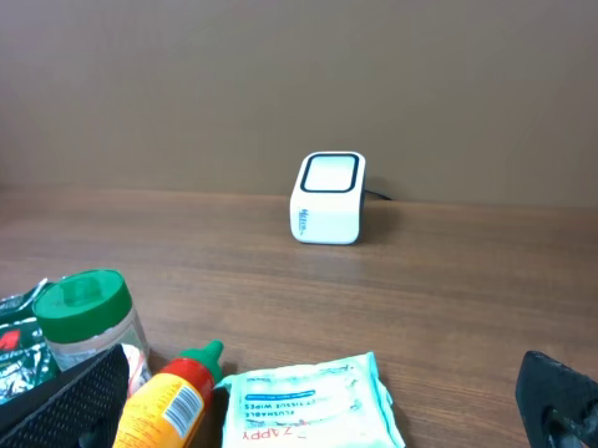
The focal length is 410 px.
Relative to the camera, the spot at pixel (228, 387) sits at a depth of 29.4 cm.
The spot at pixel (269, 121) is at a depth of 64.0 cm.
The difference in camera distance, the spot at pixel (420, 35) minus the spot at pixel (84, 325), is 21.2 cm.
Along the camera's viewing axis, the spot at pixel (531, 347) is 32.9 cm out.
The distance from the camera to the spot at pixel (546, 422) comes out to 8.0 cm.
The distance from the camera to the spot at pixel (409, 224) comes out to 55.2 cm.
Taking depth into account, the spot at pixel (409, 224) and the spot at pixel (531, 347) are 25.0 cm apart.
